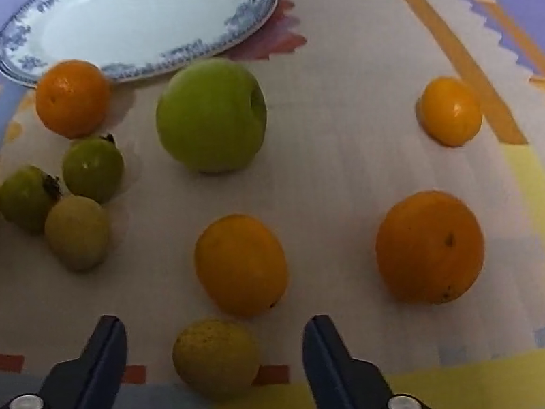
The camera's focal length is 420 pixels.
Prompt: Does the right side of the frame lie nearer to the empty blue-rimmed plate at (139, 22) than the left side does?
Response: no

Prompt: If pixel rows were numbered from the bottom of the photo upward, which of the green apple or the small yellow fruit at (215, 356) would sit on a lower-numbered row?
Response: the small yellow fruit

